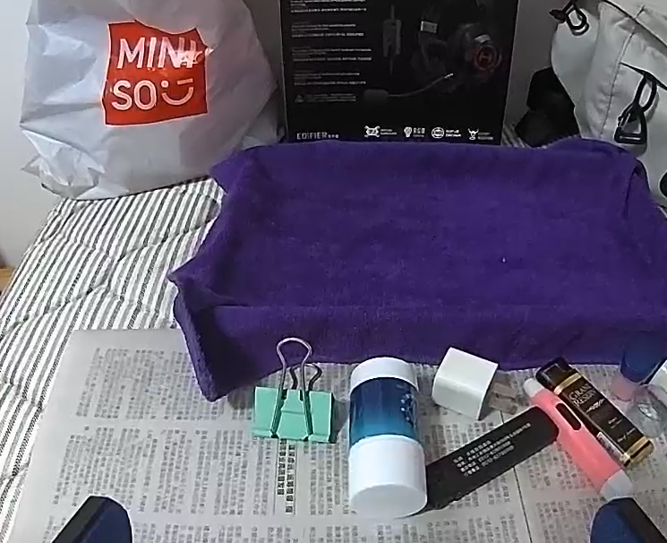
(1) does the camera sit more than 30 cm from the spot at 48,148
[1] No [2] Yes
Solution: [2] Yes
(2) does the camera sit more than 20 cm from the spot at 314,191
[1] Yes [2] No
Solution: [1] Yes
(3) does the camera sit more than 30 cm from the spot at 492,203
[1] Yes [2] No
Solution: [1] Yes
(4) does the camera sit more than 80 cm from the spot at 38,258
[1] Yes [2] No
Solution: [2] No
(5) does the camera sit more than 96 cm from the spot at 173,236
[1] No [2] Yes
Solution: [1] No
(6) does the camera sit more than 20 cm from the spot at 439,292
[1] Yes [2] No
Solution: [1] Yes
